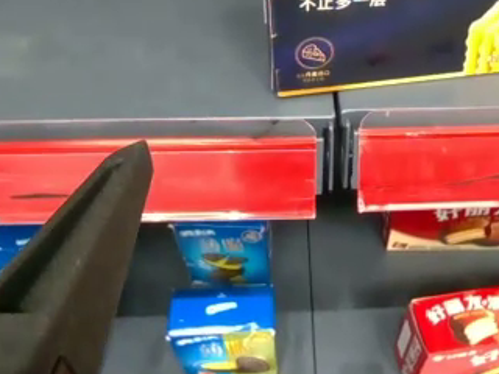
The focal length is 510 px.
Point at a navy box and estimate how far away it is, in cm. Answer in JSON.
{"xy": [220, 318], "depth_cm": 46.1}
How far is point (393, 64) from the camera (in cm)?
23.5
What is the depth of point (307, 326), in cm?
58.7
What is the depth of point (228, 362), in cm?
50.4
